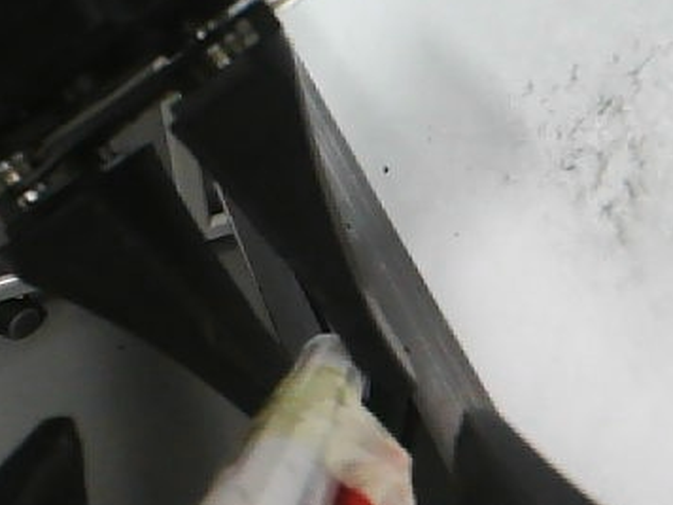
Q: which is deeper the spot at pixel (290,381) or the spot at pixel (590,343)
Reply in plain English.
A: Given the spot at pixel (290,381) and the spot at pixel (590,343), the farther one from the lens is the spot at pixel (590,343).
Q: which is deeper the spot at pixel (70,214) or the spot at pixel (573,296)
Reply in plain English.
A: Given the spot at pixel (70,214) and the spot at pixel (573,296), the farther one from the lens is the spot at pixel (573,296).
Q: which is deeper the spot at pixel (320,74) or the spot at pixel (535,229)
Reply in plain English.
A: Given the spot at pixel (320,74) and the spot at pixel (535,229), the farther one from the lens is the spot at pixel (320,74).
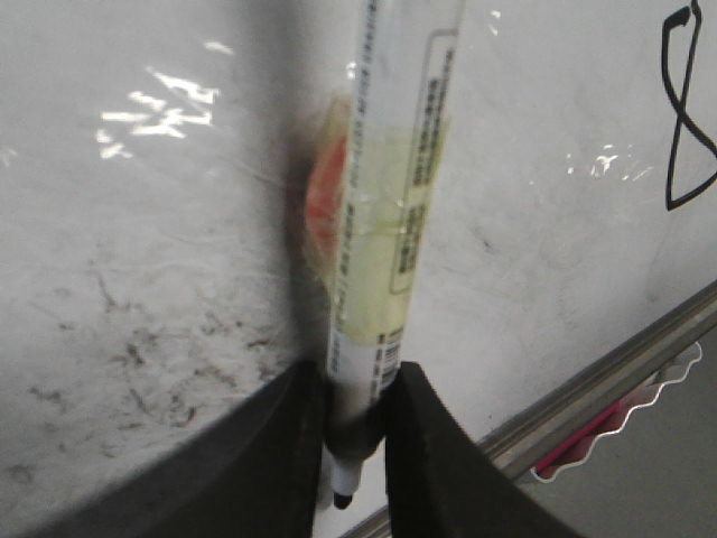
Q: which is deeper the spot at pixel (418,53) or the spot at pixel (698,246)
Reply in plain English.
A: Given the spot at pixel (418,53) and the spot at pixel (698,246), the farther one from the lens is the spot at pixel (698,246).
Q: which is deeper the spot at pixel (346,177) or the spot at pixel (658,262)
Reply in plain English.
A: Given the spot at pixel (346,177) and the spot at pixel (658,262), the farther one from the lens is the spot at pixel (658,262).
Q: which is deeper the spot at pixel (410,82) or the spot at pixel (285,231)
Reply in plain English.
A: Given the spot at pixel (410,82) and the spot at pixel (285,231), the farther one from the lens is the spot at pixel (285,231).
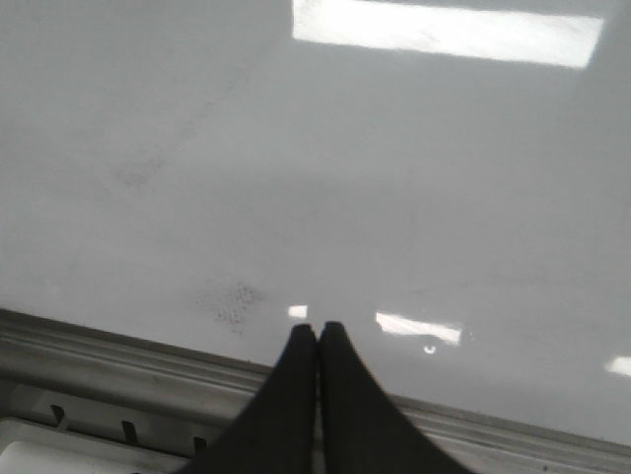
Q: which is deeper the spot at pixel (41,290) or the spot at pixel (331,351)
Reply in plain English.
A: Given the spot at pixel (41,290) and the spot at pixel (331,351), the farther one from the lens is the spot at pixel (41,290).
